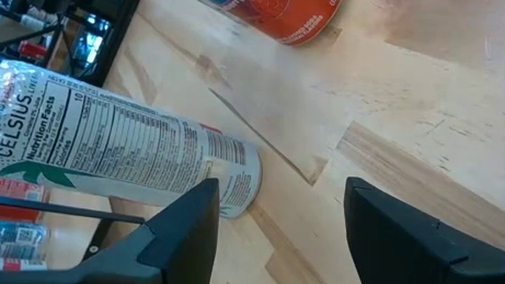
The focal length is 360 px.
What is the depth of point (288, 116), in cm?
24.1
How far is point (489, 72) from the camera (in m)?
0.149
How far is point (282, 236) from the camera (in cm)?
21.6
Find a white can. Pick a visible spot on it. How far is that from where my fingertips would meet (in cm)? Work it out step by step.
Where the fingertips would meet: at (289, 200), depth ≈ 10.9 cm
White can: at (60, 134), depth ≈ 16.4 cm
Ahead = object depth - fingertip depth = 16.4 - 10.9 = 5.5 cm
Right of the fingertips ≈ -10.0 cm
Down from the fingertips ≈ -2.1 cm
Distance = sqrt(ahead^2 + right^2 + down^2) = sqrt(5.5^2 + (-10.0)^2 + (-2.1)^2) = 11.6 cm
